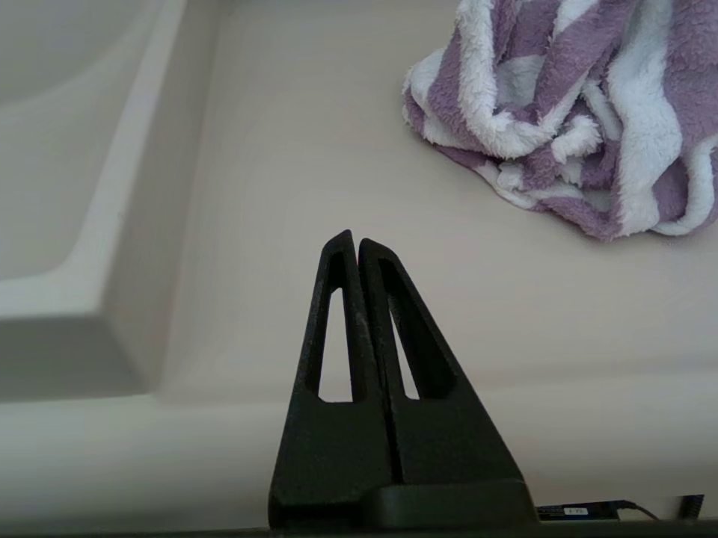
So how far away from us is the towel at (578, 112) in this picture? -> ~0.254 m
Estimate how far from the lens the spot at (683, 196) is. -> ~0.250 m
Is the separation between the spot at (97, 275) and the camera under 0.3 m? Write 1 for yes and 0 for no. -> 1
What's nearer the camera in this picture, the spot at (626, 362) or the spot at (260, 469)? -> the spot at (260, 469)
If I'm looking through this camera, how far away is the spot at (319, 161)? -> ~0.292 m
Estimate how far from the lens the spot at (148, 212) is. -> ~0.210 m
